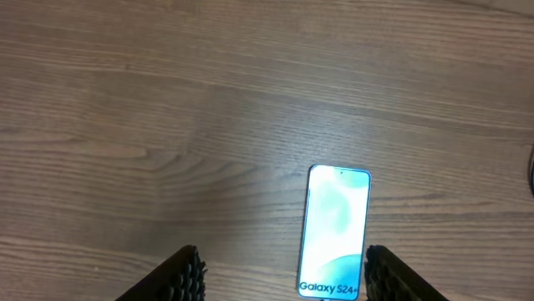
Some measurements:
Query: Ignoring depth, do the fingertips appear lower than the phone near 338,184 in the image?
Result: yes
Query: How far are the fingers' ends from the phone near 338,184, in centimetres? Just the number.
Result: 29.3
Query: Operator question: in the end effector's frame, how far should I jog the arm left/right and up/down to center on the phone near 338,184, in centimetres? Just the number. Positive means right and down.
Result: [7.7, 12.8]
